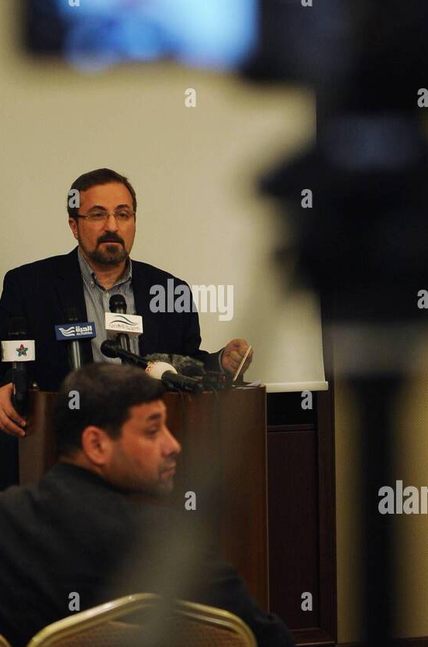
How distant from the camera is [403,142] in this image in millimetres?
353

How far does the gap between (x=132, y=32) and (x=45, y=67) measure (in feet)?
8.85

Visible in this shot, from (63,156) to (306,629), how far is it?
207cm

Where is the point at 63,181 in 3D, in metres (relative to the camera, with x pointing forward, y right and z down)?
(4.26, -0.57, -0.54)

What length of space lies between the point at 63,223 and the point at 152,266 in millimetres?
616

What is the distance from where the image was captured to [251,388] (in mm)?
3028

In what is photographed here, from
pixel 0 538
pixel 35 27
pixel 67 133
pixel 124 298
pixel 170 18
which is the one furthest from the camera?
pixel 67 133

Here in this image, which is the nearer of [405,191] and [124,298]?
[405,191]

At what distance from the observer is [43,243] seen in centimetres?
423

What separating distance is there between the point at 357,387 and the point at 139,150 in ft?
13.2

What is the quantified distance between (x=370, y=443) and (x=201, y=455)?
8.35ft

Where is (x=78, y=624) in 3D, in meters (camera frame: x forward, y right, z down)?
(1.77, -0.22, 0.48)

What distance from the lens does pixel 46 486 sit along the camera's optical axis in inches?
81.4

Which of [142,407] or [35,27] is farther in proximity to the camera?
[142,407]

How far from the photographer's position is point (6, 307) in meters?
3.61

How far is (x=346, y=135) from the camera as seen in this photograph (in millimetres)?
351

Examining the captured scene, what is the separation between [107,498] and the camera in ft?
6.53

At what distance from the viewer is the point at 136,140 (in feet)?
14.1

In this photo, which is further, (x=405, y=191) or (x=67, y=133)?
(x=67, y=133)

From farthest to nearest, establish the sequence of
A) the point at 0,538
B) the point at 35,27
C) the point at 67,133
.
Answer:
the point at 67,133
the point at 0,538
the point at 35,27

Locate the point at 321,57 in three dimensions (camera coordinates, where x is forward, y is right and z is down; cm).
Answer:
(38, 4, -9)

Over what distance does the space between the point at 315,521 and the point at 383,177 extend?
4.15m

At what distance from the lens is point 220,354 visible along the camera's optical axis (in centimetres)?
320
